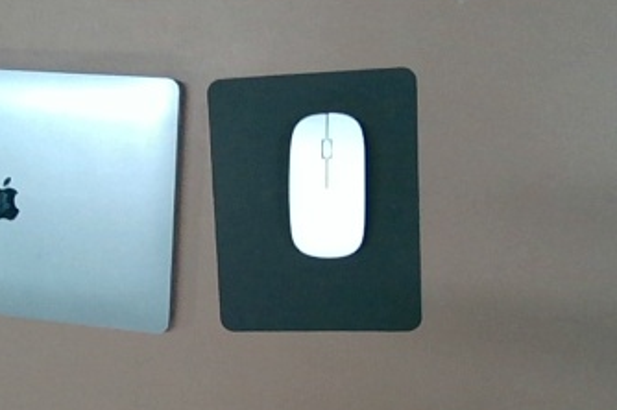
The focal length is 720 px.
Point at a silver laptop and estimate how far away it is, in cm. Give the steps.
Pixel: (13, 191)
Opposite edges: (1, 313), (13, 73)
Span in pixels = √((13 − 1)² + (313 − 73)²) = 240 px
True span ≈ 20.9 cm
Depth = focal length × true span / span in pixels = 720 × 20.9 / 240 = 62.7 cm
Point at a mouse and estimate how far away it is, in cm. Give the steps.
Pixel: (326, 139)
Opposite edges: (326, 113), (326, 257)
Span in pixels = 257 − 113 = 144 px
True span ≈ 11.3 cm
Depth = focal length × true span / span in pixels = 720 × 11.3 / 144 = 56.5 cm
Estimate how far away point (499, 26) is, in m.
0.535
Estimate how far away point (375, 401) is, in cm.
59.1
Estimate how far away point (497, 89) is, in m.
0.541
